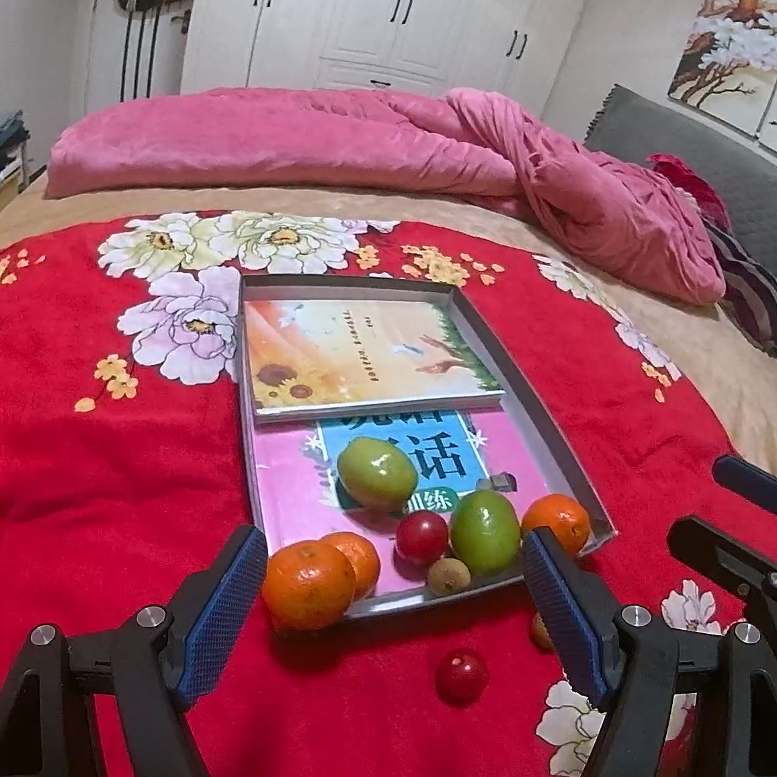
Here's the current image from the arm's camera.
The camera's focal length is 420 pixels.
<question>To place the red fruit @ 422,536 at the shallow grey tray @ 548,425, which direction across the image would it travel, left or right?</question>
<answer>right</answer>
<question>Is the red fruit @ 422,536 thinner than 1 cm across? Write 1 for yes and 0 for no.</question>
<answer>0</answer>
